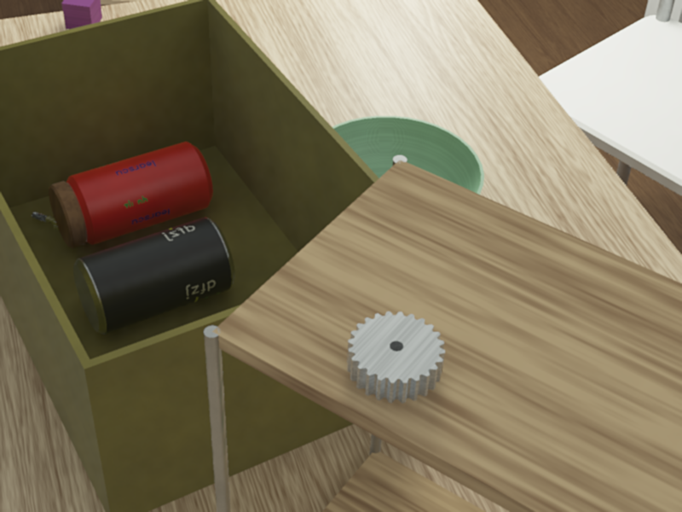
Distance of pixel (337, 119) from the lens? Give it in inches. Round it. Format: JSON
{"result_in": 47}
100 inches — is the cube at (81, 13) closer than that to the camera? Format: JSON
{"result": true}
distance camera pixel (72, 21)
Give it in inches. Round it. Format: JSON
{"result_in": 51}
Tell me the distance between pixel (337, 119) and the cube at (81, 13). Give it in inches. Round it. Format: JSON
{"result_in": 13}
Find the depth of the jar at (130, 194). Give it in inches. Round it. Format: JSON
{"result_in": 39}
